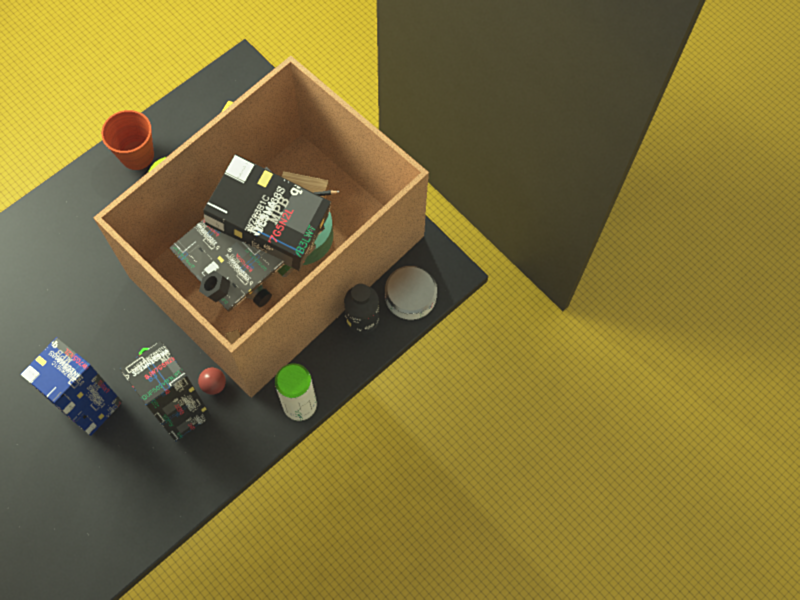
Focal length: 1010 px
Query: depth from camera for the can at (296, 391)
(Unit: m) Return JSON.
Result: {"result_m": 1.47}
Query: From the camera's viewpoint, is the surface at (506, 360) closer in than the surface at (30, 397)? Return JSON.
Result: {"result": false}
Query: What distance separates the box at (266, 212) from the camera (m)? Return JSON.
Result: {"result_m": 1.49}
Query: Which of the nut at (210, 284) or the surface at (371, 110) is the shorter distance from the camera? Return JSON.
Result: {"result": "nut at (210, 284)"}
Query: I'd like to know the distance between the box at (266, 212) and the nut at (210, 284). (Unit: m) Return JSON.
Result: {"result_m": 0.14}
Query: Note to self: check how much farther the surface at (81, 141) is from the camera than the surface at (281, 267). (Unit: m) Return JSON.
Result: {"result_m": 1.02}
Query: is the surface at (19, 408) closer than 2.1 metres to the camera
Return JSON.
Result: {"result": true}
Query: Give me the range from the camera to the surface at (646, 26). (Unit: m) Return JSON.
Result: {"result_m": 1.49}
